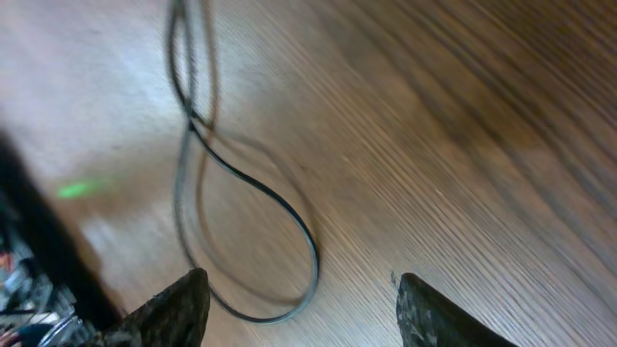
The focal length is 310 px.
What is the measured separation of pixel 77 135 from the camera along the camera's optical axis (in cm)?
25.7

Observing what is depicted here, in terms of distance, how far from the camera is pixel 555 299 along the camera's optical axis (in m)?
0.117

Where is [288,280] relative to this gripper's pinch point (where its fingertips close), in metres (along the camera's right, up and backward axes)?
(-0.010, -0.028, -0.085)

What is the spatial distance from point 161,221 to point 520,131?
22.1cm

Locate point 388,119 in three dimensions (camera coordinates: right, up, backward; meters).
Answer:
(0.035, 0.023, -0.132)

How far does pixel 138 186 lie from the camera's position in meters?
0.231

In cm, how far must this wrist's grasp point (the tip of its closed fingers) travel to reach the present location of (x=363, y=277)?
6.9

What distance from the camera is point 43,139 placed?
0.288 metres

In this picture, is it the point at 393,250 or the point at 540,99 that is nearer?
the point at 540,99

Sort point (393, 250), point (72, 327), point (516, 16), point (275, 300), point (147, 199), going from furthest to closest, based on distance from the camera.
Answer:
point (72, 327) → point (147, 199) → point (275, 300) → point (393, 250) → point (516, 16)

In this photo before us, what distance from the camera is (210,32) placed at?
16.7 centimetres

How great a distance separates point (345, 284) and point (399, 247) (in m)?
0.038

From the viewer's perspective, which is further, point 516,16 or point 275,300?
point 275,300

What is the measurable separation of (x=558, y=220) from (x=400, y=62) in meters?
0.082

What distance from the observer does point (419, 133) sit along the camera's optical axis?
0.417 feet

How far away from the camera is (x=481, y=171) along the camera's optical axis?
0.391ft

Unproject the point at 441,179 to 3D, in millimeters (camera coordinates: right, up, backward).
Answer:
(55, -3, -127)

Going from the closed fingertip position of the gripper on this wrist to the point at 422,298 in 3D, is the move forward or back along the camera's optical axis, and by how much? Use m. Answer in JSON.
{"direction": "back", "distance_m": 0.020}

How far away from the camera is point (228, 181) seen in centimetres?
18.5

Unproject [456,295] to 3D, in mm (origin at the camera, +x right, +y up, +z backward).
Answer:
(65, -53, -135)

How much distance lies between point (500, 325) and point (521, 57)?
0.105 m

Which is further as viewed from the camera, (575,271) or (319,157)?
(319,157)

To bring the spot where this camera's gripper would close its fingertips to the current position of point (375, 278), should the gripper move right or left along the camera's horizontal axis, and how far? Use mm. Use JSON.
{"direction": "right", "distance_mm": 34}

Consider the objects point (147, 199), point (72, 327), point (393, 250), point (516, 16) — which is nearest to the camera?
point (516, 16)

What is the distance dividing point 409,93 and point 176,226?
0.578 ft

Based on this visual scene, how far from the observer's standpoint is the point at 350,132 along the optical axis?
0.464 feet

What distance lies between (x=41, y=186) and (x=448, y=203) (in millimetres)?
373
